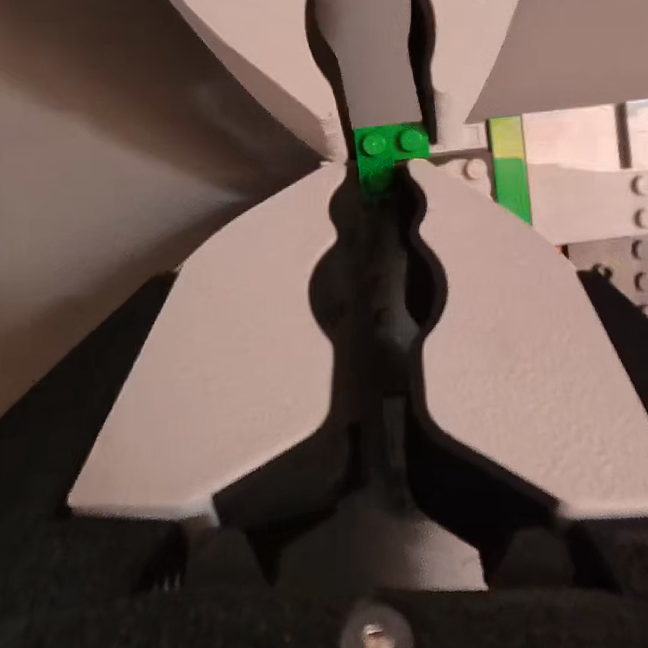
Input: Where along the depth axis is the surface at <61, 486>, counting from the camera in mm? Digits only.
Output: 72
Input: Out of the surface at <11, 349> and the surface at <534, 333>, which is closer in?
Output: surface at <534, 333>
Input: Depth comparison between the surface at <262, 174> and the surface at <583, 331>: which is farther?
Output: surface at <262, 174>
